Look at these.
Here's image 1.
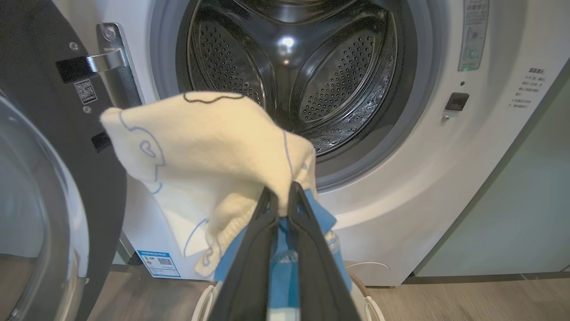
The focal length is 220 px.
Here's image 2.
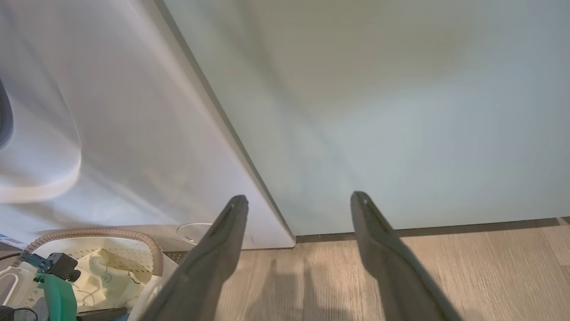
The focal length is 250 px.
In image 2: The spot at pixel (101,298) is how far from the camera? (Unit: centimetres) 39.9 cm
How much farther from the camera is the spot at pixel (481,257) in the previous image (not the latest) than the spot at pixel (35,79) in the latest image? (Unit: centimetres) 24.7 cm
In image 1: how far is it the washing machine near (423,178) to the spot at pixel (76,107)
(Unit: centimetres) 43.6 cm
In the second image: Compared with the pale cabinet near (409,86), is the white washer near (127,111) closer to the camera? Nope
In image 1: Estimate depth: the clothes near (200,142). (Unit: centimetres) 9.4 cm
